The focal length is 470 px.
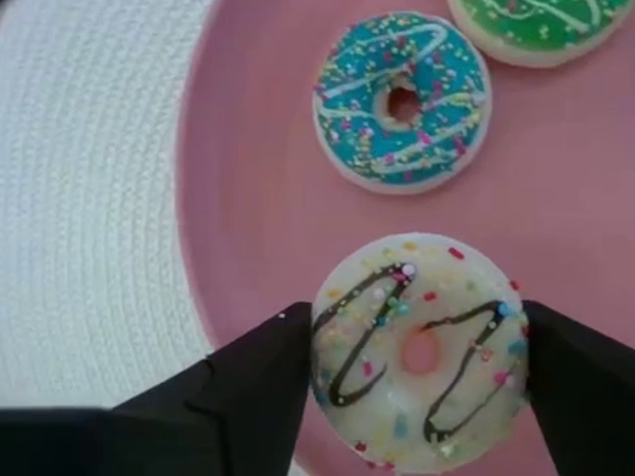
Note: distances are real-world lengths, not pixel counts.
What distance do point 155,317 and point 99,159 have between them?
0.059 m

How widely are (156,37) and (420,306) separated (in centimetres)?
13.5

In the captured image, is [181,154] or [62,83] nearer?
[181,154]

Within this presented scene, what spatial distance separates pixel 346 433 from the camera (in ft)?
0.298

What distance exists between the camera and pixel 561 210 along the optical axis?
0.122 metres

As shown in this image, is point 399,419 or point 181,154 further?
point 181,154

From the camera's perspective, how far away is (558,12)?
107mm

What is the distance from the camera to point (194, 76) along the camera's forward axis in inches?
4.96

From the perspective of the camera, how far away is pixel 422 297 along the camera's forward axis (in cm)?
8.6

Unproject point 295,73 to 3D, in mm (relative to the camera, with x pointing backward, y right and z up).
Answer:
(-129, -5, 45)

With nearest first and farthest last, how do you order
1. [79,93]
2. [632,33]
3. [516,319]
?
[516,319] → [632,33] → [79,93]

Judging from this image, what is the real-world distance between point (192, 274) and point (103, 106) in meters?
0.083

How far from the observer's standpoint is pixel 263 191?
0.133m

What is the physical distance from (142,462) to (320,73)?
10.6 cm

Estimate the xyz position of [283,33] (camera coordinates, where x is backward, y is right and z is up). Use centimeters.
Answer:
(-12.6, -0.9, 5.4)

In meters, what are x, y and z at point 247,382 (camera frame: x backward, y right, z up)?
(-0.069, -0.010, -0.021)

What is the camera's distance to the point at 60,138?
0.180 m

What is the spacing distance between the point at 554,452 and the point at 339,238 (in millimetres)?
76

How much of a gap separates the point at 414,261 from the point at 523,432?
0.224 ft

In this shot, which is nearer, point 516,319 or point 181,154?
point 516,319

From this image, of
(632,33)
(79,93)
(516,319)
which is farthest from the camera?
(79,93)

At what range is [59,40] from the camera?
0.178 meters

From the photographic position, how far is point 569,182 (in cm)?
12.1
